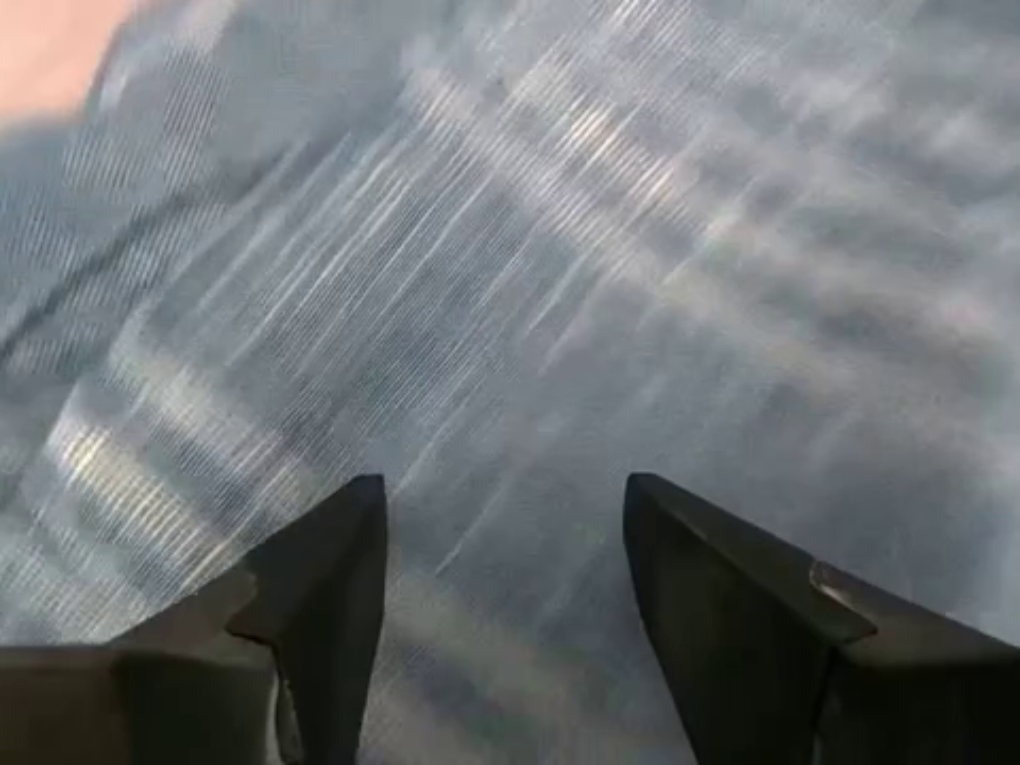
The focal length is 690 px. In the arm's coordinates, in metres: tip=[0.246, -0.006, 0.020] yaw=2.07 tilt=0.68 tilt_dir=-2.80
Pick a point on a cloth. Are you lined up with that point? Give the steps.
Cloth: at (75, 317)
Spot straight below the gripper: (502, 512)
Error right in the image ~ -0.068 m
Error up in the image ~ 0.029 m
Image right, in the arm's axes = (cos(yaw), sin(yaw)) = (cos(2.07), sin(2.07)) = (-0.479, 0.878)
Image up, in the arm's axes = (-sin(yaw), cos(yaw)) = (-0.878, -0.479)
Move = error right * image right + error up * image up = -0.068 * (-0.479, 0.878) + 0.029 * (-0.878, -0.479) = (0.007, -0.074) m
Goal = tip + move = (0.246, -0.006) + (0.007, -0.074) = (0.253, -0.080) m
Length of the move = sqrt(0.007**2 + (-0.074)**2) = 0.074 m
Lined up (within 0.02 m)? 0.074 >= 0.02, so no
